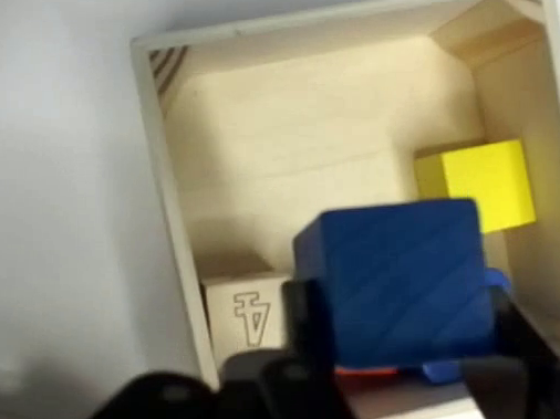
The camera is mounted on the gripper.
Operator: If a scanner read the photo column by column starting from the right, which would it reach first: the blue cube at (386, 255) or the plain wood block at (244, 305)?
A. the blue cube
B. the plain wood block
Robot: A. the blue cube
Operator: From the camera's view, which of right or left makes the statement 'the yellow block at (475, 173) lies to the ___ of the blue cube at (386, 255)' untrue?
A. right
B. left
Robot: B. left
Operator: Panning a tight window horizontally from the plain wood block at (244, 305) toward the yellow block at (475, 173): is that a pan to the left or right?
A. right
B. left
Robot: A. right
